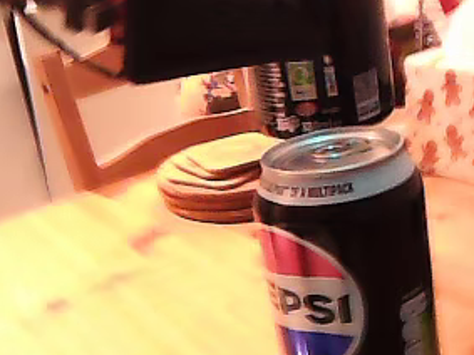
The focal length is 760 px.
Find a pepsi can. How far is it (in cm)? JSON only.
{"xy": [339, 200], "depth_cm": 26.1}
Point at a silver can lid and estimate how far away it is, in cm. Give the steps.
Position in the image: (329, 166)
Endpoints: (261, 177), (405, 155)
Apparent size = sqrt((405 - 261)^2 + (177 - 155)^2) = 146 px
Actual size ≈ 5.2 cm
Depth = focal length * actual size / apparent size = 760 * 5.2 / 146 = 27.1 cm
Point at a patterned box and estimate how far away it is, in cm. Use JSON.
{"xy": [454, 106], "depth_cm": 78.1}
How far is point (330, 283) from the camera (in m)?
0.273
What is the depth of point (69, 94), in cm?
92.8
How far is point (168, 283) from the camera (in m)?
0.696
